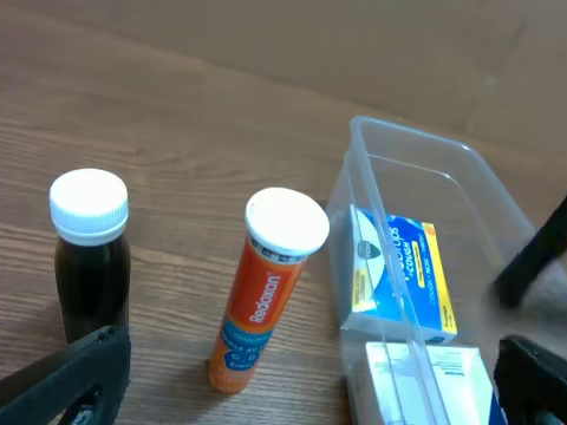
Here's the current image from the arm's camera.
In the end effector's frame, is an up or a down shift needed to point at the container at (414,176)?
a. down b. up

a

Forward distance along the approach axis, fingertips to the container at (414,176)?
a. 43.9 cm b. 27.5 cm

b

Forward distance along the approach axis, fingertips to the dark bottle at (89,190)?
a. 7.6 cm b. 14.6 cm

a

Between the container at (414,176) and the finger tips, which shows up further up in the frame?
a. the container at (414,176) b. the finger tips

a

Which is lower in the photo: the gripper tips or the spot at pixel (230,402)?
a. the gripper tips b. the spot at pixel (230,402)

b

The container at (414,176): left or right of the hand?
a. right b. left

a

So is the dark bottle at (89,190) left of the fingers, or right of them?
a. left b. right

a

